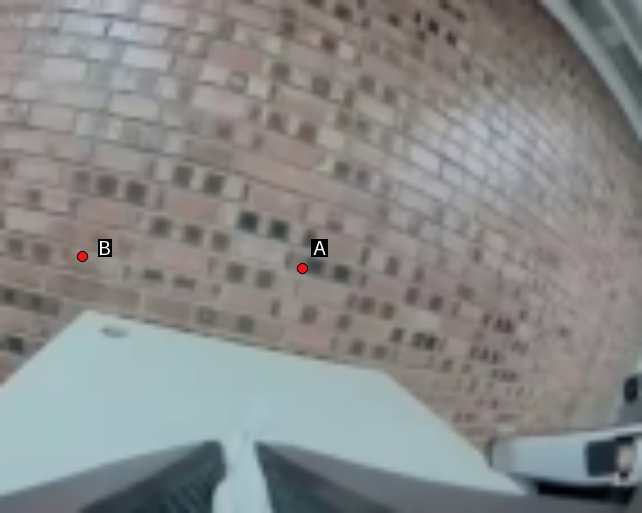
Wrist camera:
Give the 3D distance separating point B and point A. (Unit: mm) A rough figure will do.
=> 517
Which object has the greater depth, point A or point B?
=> point A
